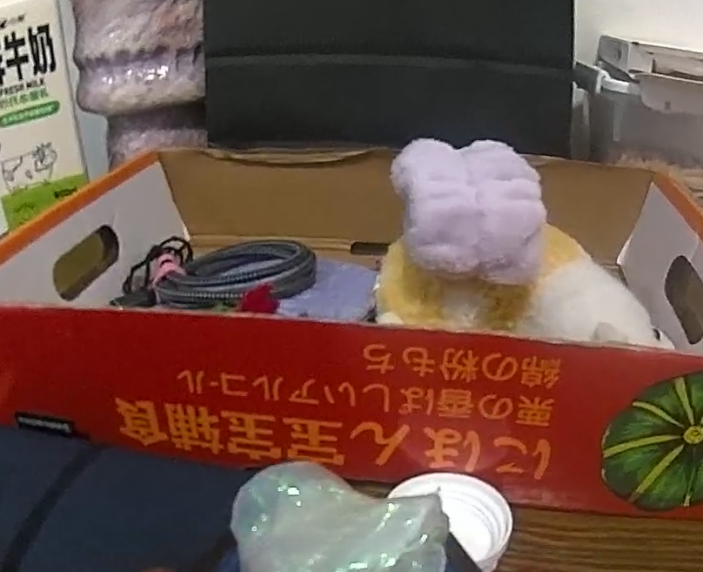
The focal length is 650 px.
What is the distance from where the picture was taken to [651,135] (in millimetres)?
376

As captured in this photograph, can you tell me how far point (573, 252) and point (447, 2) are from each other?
20.1cm

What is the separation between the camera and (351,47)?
1.371ft

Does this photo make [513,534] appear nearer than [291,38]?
Yes

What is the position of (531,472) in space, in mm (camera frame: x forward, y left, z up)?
(201, -60, -60)

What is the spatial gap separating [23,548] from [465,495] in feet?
0.46

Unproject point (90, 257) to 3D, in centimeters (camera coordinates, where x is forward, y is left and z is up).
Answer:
(33.5, 14.2, 1.9)

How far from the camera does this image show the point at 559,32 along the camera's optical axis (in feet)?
1.20

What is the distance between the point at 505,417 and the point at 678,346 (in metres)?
0.14

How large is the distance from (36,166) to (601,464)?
0.44 meters

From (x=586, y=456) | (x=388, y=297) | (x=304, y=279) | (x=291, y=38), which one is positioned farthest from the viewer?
(x=291, y=38)

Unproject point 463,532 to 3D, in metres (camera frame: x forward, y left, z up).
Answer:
(0.181, -0.034, -0.073)

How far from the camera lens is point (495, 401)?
190 mm

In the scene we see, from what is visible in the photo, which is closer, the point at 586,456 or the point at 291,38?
the point at 586,456

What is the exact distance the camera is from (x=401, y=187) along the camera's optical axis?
0.858 ft

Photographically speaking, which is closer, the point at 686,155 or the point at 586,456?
the point at 586,456

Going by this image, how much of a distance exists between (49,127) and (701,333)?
45.0 cm

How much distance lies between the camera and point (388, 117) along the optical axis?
429 mm

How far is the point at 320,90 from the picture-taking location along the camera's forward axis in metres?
0.43

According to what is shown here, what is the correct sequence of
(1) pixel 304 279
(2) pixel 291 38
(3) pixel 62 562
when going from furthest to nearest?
(2) pixel 291 38 → (1) pixel 304 279 → (3) pixel 62 562

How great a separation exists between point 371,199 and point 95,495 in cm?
27.2

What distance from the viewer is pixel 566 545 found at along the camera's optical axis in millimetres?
194

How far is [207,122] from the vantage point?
0.46 m
